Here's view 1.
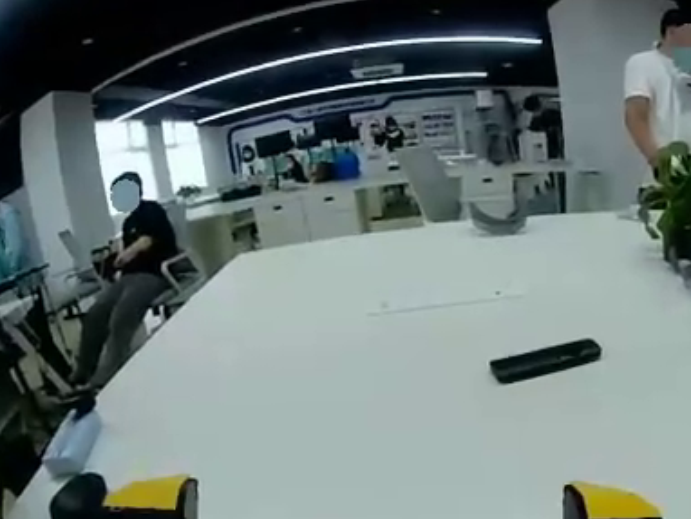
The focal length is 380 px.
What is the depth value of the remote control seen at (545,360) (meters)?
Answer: about 0.40 meters
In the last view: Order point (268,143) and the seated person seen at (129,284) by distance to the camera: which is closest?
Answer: the seated person seen at (129,284)
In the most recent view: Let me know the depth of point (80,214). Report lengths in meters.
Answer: about 3.36 meters
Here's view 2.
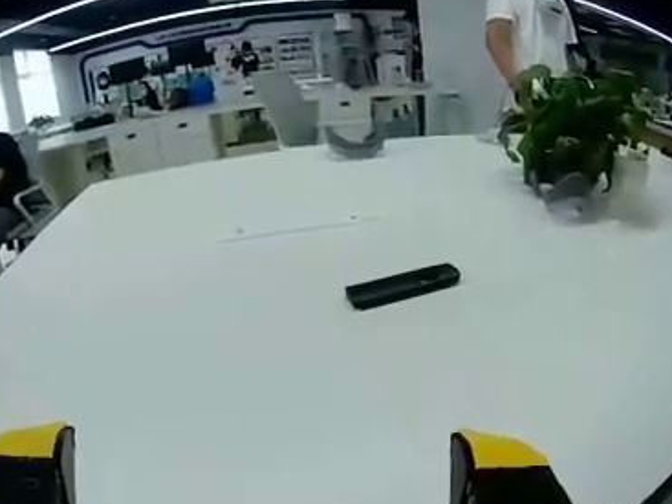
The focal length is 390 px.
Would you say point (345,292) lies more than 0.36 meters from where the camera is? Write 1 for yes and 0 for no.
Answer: 1
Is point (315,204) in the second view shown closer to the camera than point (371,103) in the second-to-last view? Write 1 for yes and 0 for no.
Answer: 1
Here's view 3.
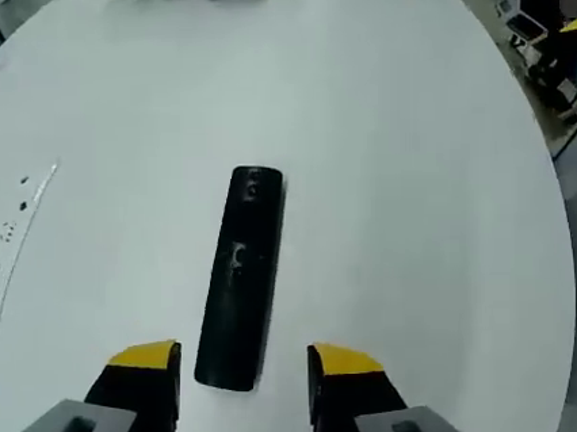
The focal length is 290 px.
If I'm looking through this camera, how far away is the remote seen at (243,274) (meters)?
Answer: about 0.17 meters
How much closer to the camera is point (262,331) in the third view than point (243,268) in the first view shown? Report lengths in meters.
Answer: 0.94 meters
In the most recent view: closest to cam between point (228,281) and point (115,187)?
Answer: point (228,281)
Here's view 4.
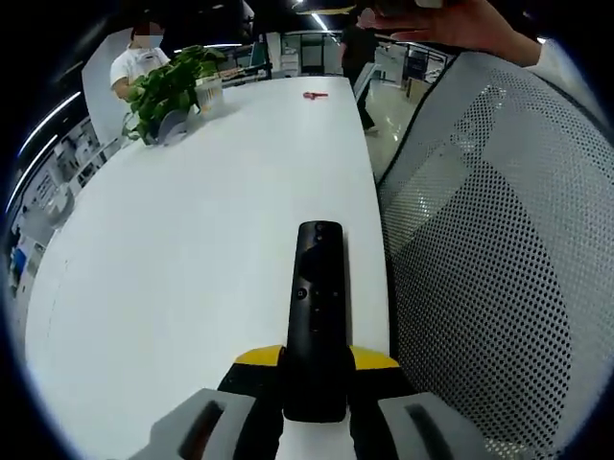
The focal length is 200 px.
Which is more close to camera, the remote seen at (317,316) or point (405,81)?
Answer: the remote seen at (317,316)
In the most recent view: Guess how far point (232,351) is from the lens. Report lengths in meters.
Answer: about 0.12 meters
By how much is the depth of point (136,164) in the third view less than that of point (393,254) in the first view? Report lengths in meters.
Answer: 0.75 meters
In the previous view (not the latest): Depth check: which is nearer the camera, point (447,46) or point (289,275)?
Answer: point (289,275)
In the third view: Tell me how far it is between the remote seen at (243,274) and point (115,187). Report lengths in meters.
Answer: about 0.13 meters
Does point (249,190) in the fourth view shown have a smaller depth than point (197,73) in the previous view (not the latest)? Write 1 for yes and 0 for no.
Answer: 1
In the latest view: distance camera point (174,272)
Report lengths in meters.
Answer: about 0.16 meters
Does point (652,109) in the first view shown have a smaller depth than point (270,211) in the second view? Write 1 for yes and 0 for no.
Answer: 0
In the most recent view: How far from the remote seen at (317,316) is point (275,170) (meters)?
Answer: about 0.20 meters
